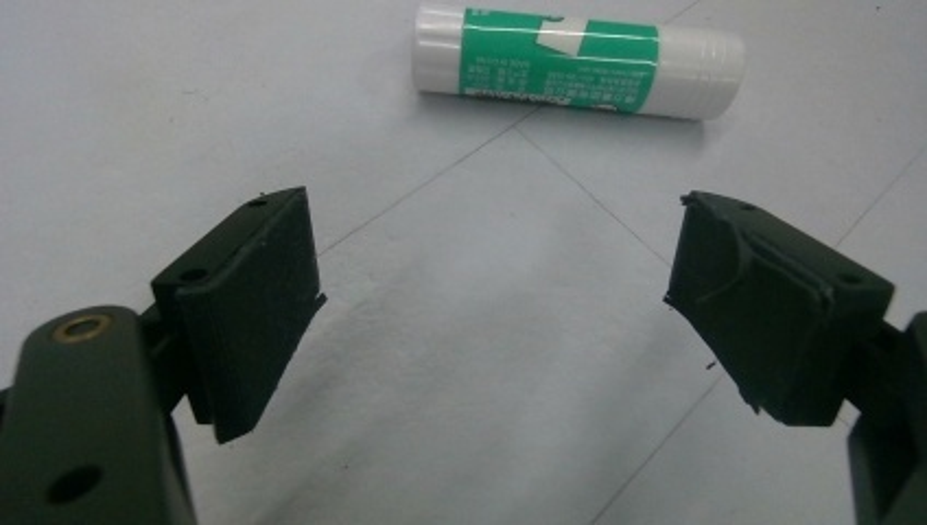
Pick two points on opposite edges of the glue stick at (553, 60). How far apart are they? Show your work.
Actual size ≈ 9.5 cm
Edges: (413, 47), (742, 78)
Size in pixels = sqrt((742 - 413)^2 + (78 - 47)^2) = 330 px
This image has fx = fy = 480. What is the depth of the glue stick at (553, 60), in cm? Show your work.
Distance = focal length * actual size / size in pixels = 480 * 9.5 / 330 = 13.8 cm
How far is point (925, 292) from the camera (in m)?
0.133
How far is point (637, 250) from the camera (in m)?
0.134
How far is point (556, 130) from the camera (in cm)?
15.1
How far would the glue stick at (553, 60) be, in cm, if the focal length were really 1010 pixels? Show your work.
Distance = focal length * actual size / size in pixels = 1010 * 9.5 / 330 = 29.1 cm
